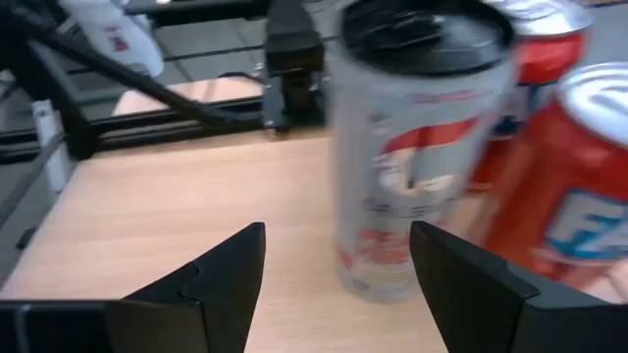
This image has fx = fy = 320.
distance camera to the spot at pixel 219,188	27 centimeters
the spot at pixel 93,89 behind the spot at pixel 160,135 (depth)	174 centimeters
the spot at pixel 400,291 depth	19 centimeters
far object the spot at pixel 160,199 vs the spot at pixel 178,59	the spot at pixel 178,59
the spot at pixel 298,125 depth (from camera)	52 centimeters
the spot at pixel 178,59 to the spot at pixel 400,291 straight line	277 centimeters
